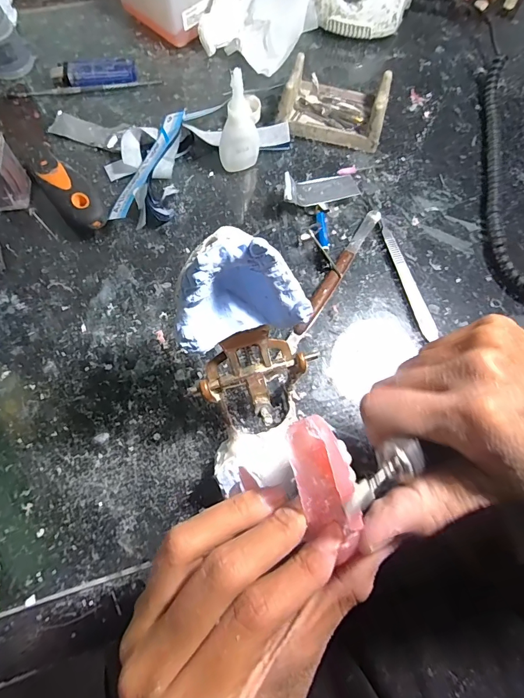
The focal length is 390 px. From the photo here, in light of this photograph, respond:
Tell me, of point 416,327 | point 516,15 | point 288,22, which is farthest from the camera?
point 516,15

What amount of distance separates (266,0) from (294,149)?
0.598 ft

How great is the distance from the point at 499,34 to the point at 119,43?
0.427m

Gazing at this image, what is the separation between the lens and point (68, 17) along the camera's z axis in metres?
0.388

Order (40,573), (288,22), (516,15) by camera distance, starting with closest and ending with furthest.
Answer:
(40,573), (288,22), (516,15)

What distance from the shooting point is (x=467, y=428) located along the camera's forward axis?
0.143 metres

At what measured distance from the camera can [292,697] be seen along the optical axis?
0.164 meters

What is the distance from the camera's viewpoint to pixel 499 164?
338 mm

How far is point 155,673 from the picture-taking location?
141 millimetres

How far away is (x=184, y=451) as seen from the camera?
273mm

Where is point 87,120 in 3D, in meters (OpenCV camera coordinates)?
(-0.169, -0.223, 0.348)

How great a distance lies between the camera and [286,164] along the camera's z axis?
1.120 ft

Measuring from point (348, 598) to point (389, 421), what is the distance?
6.9cm

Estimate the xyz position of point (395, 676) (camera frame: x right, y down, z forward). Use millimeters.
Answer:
(81, 198, 264)

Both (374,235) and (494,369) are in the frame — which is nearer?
(494,369)

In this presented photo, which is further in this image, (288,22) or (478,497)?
(288,22)

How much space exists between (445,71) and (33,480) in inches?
20.80

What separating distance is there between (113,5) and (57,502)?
0.506 m

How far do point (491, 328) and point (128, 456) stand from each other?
0.229 metres

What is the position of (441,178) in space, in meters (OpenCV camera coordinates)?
(0.166, -0.159, 0.344)

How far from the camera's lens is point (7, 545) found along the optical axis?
0.252 metres

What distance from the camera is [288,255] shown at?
1.047 ft

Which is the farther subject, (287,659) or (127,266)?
(127,266)
